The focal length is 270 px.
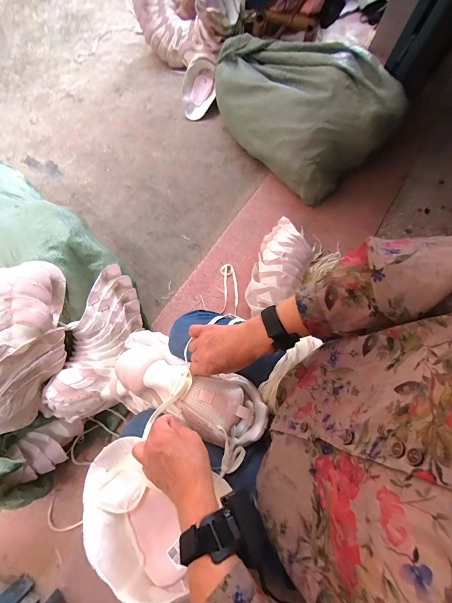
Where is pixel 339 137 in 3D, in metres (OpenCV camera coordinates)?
(0.385, -0.558, 0.933)

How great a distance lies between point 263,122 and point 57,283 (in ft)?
3.033

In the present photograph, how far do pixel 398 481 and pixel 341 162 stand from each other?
3.654 ft

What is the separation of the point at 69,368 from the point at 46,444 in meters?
0.219

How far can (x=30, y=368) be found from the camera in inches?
23.78

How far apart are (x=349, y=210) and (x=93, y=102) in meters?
1.395

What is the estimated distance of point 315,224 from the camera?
1.149 metres

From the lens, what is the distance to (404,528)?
0.572 ft

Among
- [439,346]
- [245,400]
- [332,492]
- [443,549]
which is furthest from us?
[245,400]

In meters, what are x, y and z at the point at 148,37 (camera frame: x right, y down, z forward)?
(-0.431, -1.463, 1.518)

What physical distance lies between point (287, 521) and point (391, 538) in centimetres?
17.2

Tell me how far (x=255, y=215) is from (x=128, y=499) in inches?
40.01

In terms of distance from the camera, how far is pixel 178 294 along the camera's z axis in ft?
3.233

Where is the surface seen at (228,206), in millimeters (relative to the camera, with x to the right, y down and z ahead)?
(12, -406, 1176)

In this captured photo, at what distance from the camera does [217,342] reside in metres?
0.384

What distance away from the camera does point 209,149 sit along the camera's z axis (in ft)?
4.338

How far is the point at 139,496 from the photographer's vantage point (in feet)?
1.247

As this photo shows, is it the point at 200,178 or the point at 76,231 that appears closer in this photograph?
the point at 76,231

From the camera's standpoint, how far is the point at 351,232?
1164 mm

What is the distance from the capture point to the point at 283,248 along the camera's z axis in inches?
34.93

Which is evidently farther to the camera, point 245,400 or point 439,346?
point 245,400

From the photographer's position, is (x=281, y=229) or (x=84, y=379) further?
(x=281, y=229)

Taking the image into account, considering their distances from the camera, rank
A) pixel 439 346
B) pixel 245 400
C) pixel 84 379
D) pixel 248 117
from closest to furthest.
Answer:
pixel 439 346, pixel 245 400, pixel 84 379, pixel 248 117
